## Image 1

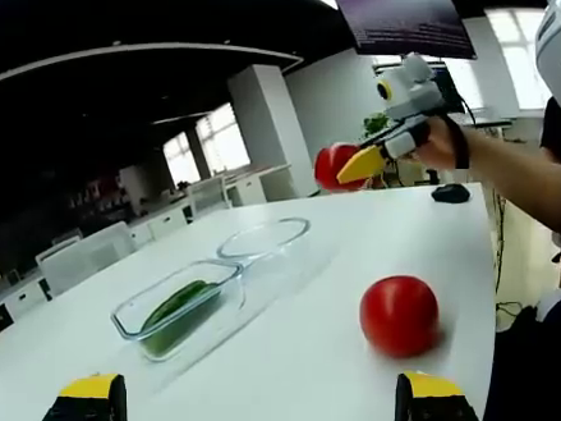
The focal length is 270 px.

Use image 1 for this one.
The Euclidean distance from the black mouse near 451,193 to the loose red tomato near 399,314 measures 0.474 m.
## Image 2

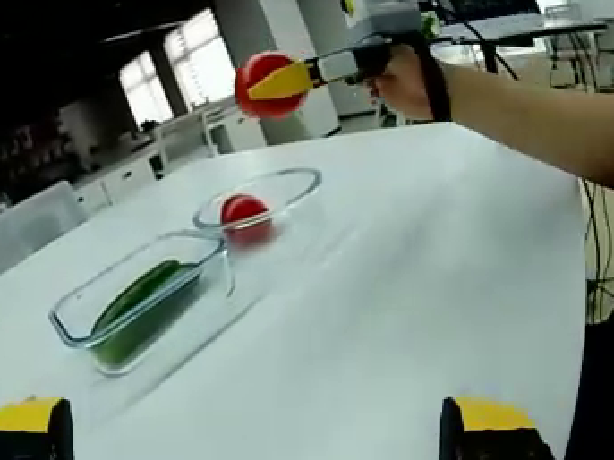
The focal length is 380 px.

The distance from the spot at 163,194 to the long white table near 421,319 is 0.891 m.
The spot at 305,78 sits 0.313 m from the camera.
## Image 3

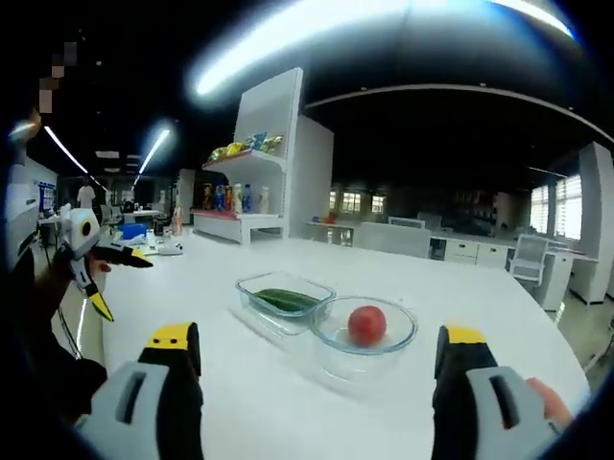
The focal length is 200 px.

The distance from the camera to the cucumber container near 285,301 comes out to 0.406 m.
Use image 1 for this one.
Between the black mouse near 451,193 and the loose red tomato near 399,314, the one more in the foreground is the loose red tomato.
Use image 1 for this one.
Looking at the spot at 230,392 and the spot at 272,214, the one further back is the spot at 272,214.
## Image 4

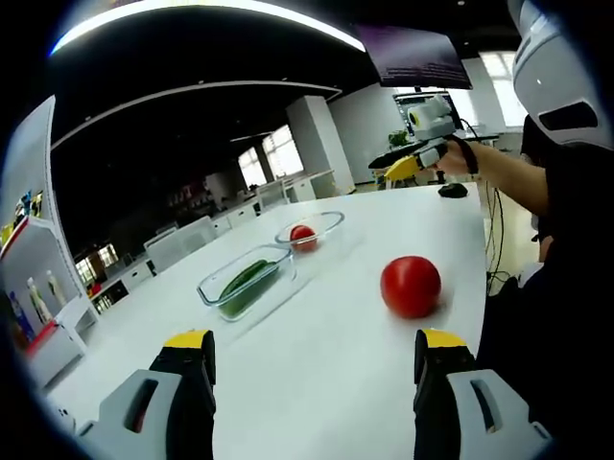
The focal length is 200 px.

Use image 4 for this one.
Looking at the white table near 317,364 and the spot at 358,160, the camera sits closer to the white table near 317,364.
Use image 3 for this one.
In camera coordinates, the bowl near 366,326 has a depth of 0.296 m.
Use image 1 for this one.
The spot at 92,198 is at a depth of 3.259 m.
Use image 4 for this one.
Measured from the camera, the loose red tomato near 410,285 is 0.186 m away.
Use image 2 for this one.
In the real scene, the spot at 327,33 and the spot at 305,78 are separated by 5.063 m, point to point.
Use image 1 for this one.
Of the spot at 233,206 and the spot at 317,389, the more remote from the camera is the spot at 233,206.
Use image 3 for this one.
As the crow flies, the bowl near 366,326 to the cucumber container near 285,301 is 0.182 m.
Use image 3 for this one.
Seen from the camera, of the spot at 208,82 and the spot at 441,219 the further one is the spot at 441,219.
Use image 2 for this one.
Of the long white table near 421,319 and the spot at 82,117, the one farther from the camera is the spot at 82,117.
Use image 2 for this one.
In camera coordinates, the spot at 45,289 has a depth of 0.593 m.
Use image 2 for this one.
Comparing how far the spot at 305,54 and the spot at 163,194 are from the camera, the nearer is the spot at 163,194.
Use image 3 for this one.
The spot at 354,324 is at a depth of 0.308 m.
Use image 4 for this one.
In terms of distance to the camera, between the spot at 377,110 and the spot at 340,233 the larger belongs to the spot at 377,110.
